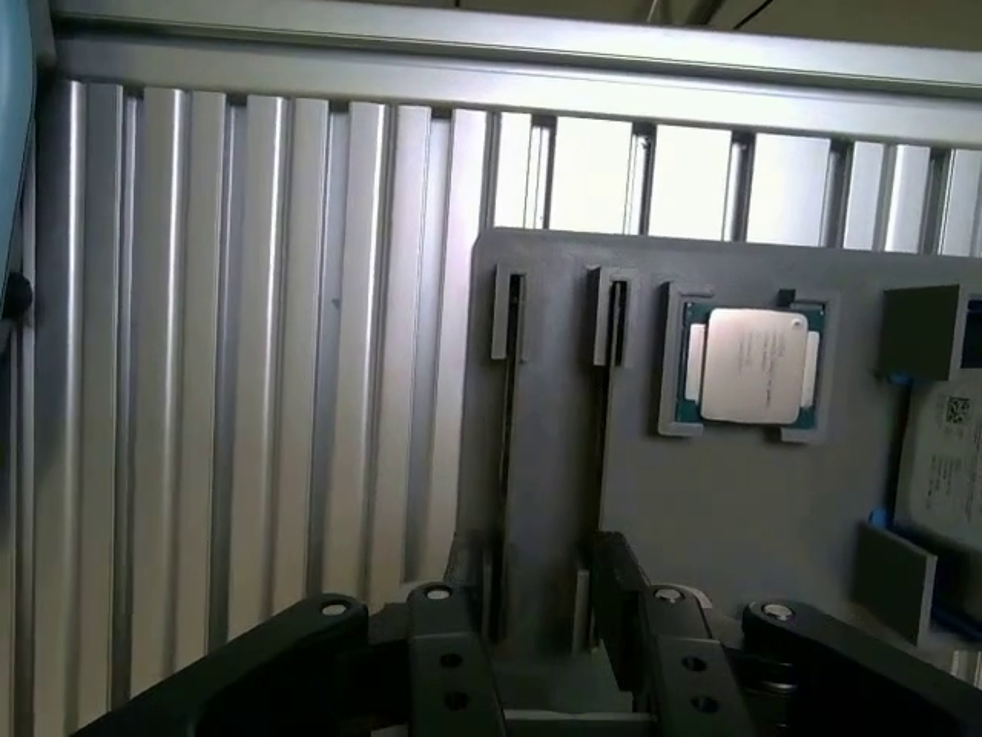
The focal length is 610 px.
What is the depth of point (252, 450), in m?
0.247
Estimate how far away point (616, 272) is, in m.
0.211
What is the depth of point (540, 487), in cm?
24.0
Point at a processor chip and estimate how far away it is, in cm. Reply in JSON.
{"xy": [755, 353], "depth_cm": 22.3}
